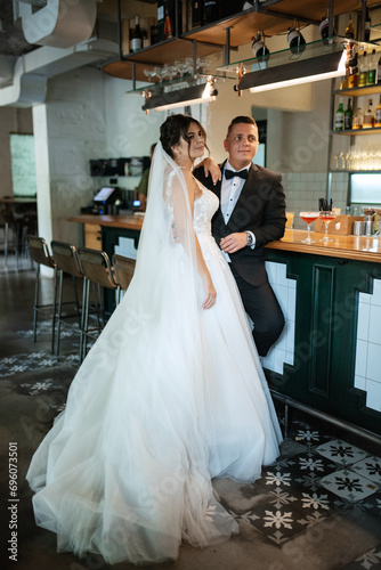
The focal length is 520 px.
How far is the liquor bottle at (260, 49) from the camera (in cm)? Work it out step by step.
Edge pixels: (253, 36), (266, 67)
True span ≈ 23.4 cm
Span in the image = √((266 − 253)² + (67 − 36)²) = 34 px
Depth = focal length × true span / span in the image = 520 × 23.4 / 34 = 357.9 cm
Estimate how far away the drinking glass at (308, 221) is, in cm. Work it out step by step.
Edge pixels: (309, 211), (309, 244)
True span ≈ 19.9 cm
Span in the image = 244 − 211 = 33 px
Depth = focal length × true span / span in the image = 520 × 19.9 / 33 = 313.6 cm
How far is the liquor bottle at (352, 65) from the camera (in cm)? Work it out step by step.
Edge pixels: (351, 42), (351, 88)
True span ≈ 26.4 cm
Span in the image = 88 − 42 = 46 px
Depth = focal length × true span / span in the image = 520 × 26.4 / 46 = 298.4 cm
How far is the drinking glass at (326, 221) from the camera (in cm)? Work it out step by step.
Edge pixels: (329, 211), (322, 241)
True span ≈ 19.4 cm
Span in the image = √((329 − 322)² + (241 − 211)²) = 31 px
Depth = focal length × true span / span in the image = 520 × 19.4 / 31 = 325.4 cm
